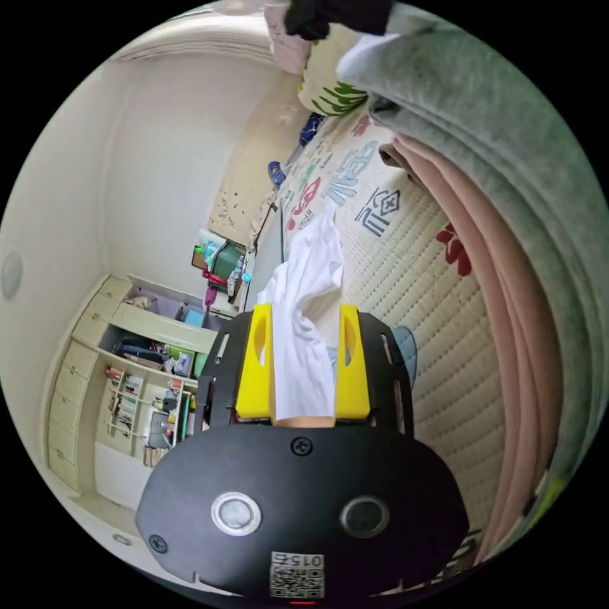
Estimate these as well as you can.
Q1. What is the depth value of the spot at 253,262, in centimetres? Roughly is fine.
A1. The depth is 160cm.

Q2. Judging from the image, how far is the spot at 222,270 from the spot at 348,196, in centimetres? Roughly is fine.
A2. Estimated: 226cm.

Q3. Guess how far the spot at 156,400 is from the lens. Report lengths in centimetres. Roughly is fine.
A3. 205cm or so.

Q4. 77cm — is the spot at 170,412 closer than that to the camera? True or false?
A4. false

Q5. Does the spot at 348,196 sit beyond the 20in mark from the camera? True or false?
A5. false

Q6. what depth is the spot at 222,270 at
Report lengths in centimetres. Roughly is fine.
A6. Close to 222cm.

